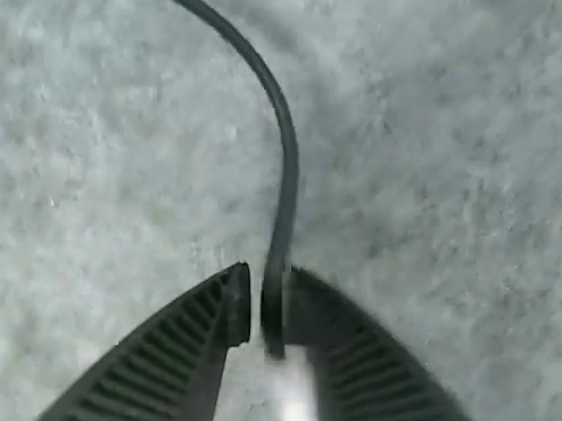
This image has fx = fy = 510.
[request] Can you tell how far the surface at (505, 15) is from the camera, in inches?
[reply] Close to 5.3 in.
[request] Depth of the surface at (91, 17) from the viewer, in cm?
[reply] 13.1 cm or so.
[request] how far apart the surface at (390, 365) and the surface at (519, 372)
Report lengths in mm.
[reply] Looks like 81 mm.
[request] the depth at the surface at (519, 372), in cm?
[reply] It's about 15.3 cm away.
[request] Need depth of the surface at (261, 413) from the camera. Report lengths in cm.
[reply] Maybe 15.0 cm.
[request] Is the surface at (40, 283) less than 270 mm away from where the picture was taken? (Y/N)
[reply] Y
